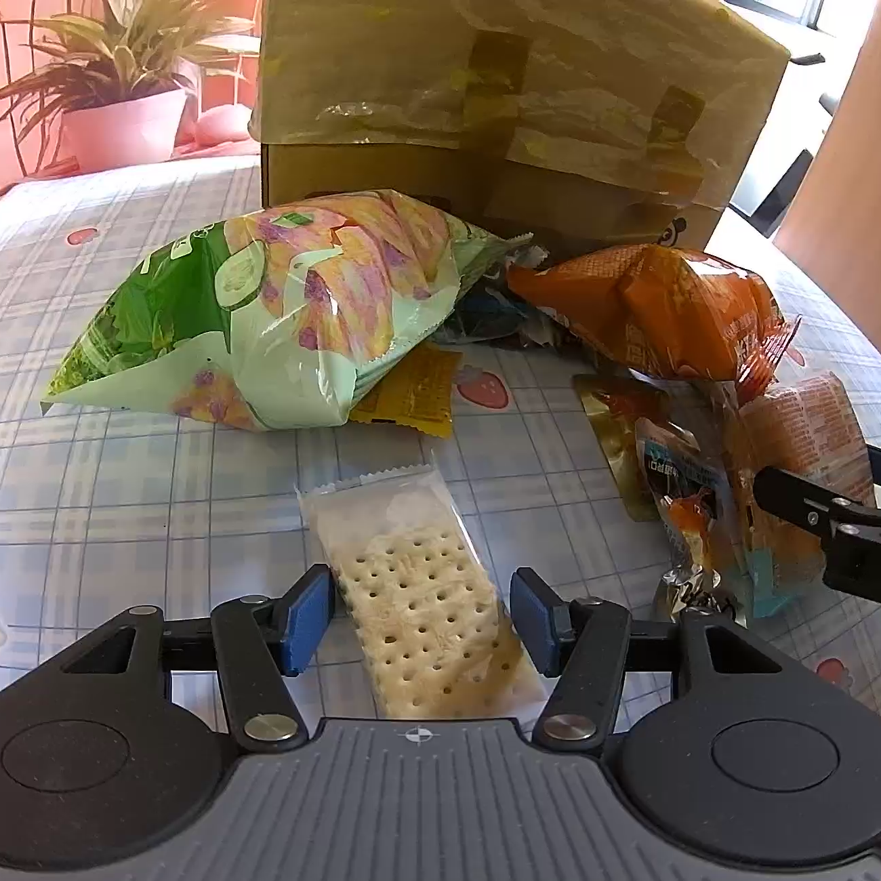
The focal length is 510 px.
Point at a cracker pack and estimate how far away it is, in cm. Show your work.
Location: (423, 597)
Endpoints: (354, 625), (488, 573)
Size in the image = √((488 − 354)² + (625 − 573)²) = 144 px
Real size ≈ 4.3 cm
Depth = focal length × real size / size in the image = 510 × 4.3 / 144 = 15.2 cm
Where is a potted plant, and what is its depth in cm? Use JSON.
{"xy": [118, 102], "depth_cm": 36.2}
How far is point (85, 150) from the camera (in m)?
0.38
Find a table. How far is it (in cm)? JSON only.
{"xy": [91, 509], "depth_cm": 16.8}
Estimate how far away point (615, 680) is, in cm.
7.0
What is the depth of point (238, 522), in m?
0.18
